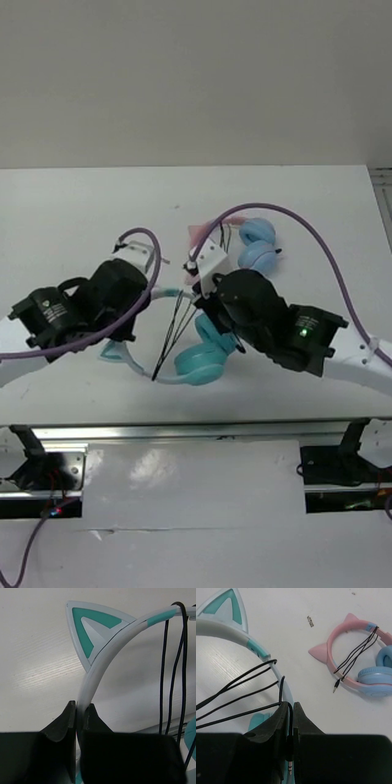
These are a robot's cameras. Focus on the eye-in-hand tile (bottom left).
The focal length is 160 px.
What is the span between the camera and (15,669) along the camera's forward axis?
328 mm

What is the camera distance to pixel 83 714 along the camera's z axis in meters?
0.11

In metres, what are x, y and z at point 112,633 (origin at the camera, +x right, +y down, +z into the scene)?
(0.011, -0.039, 0.119)

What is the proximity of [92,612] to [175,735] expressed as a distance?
328mm

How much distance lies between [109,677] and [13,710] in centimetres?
22.2

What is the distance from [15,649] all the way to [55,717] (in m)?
0.17

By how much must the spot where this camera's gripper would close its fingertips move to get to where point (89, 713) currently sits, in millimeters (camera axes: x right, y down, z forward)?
(9, 1, -40)

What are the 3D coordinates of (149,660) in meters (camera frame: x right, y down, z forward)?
(0.102, -0.051, 0.328)

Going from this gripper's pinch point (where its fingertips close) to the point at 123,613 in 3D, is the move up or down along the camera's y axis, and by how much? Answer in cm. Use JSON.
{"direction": "up", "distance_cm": 7.1}

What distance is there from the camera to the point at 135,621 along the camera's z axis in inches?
4.68

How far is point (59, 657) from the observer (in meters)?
0.33

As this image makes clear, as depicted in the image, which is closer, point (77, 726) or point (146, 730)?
point (77, 726)

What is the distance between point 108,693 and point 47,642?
0.536ft

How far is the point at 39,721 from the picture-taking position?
34.2 cm

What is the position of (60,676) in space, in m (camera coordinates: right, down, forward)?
(-0.079, -0.019, 0.331)

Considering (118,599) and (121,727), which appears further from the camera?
(121,727)

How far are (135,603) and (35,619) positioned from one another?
0.654 feet

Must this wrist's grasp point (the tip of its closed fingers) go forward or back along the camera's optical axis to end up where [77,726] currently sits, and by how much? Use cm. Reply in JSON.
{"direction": "back", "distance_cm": 3.9}

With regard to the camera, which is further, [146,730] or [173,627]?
[146,730]

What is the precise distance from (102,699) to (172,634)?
0.621 ft

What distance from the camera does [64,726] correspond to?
8.7 cm

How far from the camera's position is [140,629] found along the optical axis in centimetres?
11.9

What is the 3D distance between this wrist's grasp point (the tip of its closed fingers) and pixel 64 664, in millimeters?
197

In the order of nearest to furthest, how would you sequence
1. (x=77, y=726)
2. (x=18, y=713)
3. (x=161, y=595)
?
(x=77, y=726)
(x=161, y=595)
(x=18, y=713)

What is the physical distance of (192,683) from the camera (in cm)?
33.5

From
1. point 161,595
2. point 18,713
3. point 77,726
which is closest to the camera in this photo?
point 77,726

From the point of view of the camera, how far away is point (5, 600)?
310mm
